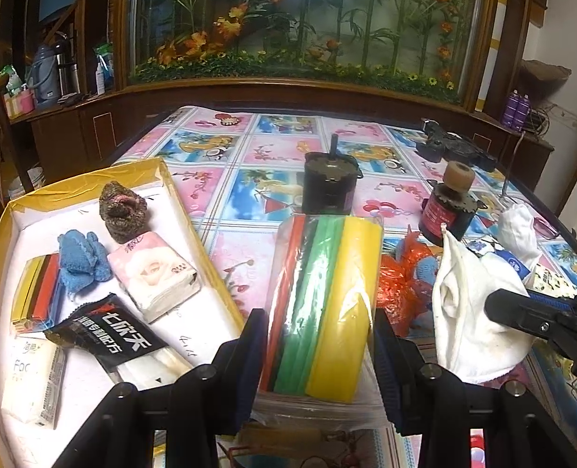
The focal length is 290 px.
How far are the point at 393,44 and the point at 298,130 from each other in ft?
3.463

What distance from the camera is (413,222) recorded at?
0.333 m

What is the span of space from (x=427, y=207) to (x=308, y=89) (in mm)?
1102

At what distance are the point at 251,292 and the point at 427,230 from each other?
0.689 feet

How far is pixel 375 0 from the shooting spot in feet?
3.293

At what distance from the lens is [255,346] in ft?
0.318

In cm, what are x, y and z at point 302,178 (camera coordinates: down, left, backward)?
(-7.9, -1.9, -40.5)

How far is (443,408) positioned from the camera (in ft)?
0.182

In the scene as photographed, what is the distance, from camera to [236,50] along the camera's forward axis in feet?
3.824

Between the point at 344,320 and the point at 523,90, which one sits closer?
the point at 344,320

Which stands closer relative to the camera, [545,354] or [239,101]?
[545,354]

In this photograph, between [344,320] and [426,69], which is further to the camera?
[426,69]

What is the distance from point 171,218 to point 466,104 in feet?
5.101

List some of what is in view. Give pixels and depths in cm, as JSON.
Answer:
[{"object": "bagged sponge pack", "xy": [326, 300], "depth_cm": 11.4}]

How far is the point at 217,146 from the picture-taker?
48.3 centimetres

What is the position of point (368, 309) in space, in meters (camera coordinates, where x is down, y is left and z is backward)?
(0.031, -0.032, -0.112)

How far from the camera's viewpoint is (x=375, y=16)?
1059 millimetres

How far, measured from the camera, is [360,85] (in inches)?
48.32
